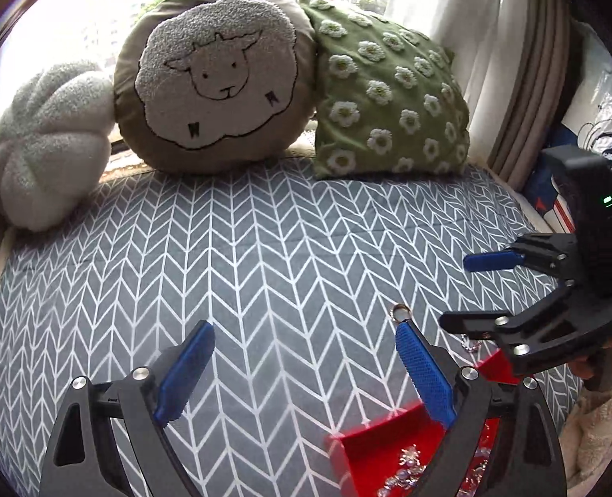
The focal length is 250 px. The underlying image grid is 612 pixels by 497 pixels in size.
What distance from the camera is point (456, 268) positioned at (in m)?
0.282

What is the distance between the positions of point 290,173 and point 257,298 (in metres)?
0.222

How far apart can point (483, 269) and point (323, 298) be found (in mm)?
160

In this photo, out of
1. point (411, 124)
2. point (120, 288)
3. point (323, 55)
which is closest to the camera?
point (120, 288)

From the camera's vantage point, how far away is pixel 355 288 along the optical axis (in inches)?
9.77

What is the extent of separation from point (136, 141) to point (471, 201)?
0.620 meters

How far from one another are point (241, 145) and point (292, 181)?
3.80 inches

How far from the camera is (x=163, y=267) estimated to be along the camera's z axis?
0.236 meters

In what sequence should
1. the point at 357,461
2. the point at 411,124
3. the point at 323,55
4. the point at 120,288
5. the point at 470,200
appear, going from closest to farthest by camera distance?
the point at 357,461 < the point at 120,288 < the point at 323,55 < the point at 411,124 < the point at 470,200

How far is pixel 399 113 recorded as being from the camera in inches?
13.42

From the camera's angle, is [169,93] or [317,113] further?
[317,113]

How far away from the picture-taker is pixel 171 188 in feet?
1.078

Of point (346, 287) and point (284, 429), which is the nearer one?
point (284, 429)

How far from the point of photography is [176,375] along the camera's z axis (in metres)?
0.070

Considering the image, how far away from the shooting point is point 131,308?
0.198 m

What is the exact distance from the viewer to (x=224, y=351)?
18.9 centimetres

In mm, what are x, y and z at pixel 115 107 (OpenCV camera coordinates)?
(-304, -230, 255)

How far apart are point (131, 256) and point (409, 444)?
0.346 m

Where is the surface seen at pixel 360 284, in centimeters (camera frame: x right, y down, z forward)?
(5.7, 3.8, 25.1)

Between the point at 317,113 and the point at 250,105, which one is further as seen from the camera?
the point at 317,113

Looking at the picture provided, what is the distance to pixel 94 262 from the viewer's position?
0.732 ft

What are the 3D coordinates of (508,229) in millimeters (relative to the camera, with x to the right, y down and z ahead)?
(414, -42, 374)

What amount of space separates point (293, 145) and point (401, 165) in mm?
204
